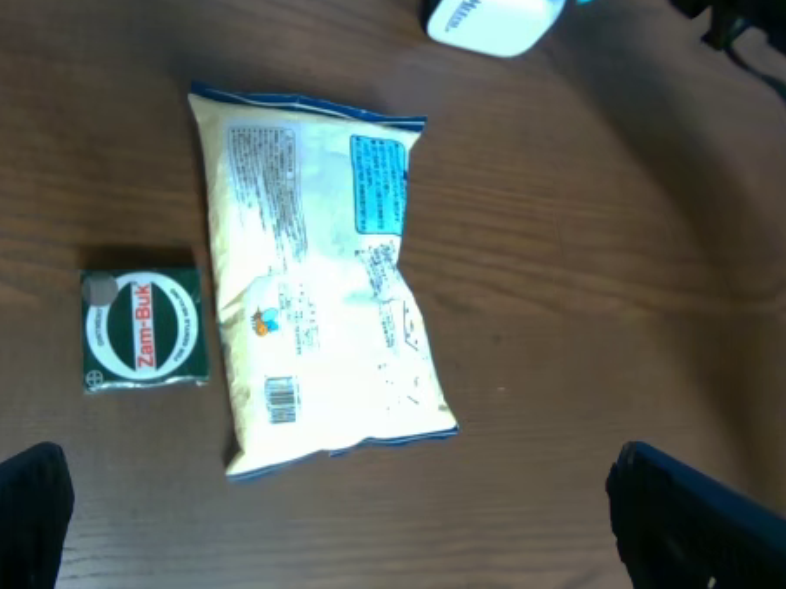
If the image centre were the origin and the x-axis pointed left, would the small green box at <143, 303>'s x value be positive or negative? Positive.
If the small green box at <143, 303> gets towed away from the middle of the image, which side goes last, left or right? Right.
